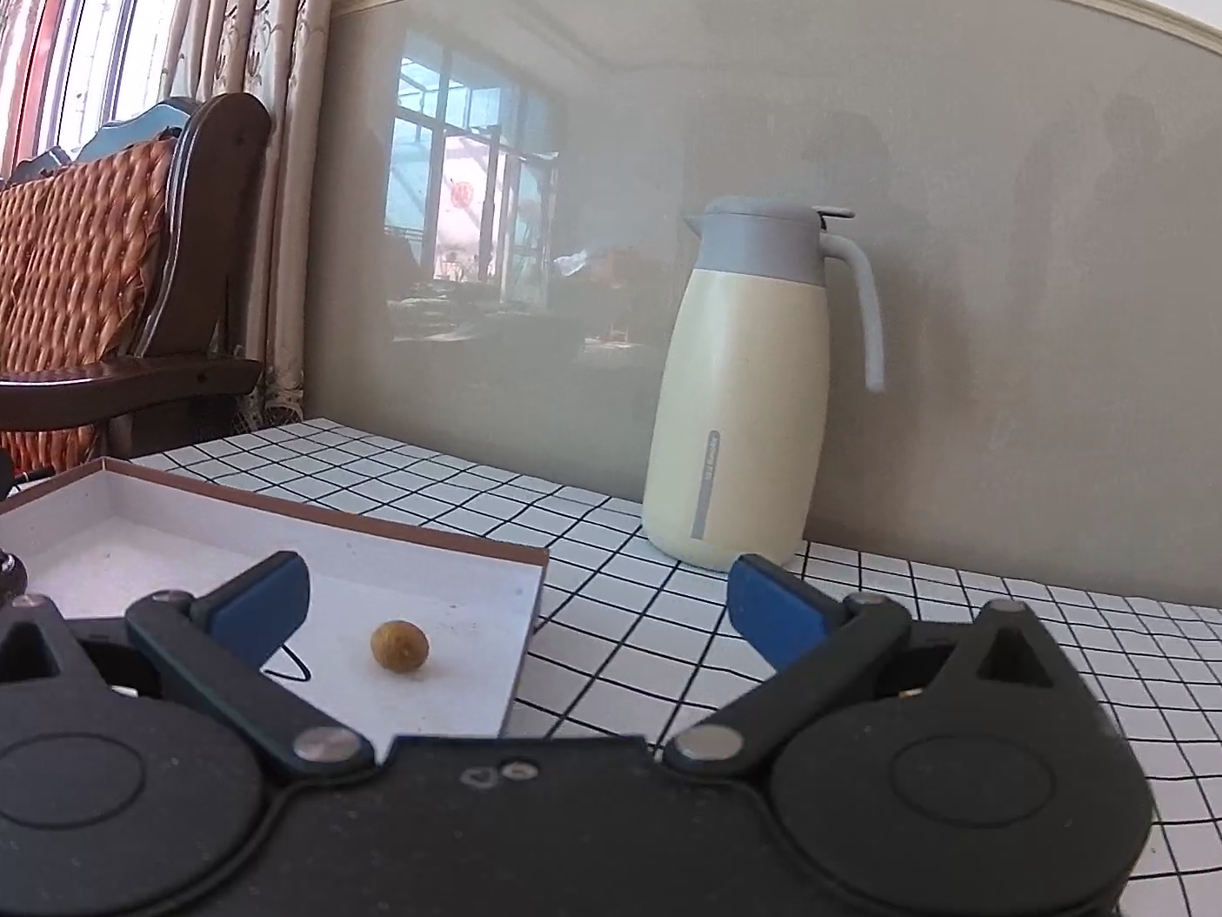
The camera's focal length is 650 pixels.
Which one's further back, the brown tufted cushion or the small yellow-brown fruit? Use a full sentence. Depth comparison of the brown tufted cushion and the small yellow-brown fruit: the farther is the brown tufted cushion.
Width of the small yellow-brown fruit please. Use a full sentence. A gripper closing on the small yellow-brown fruit needs an opening of about 2.9 centimeters.
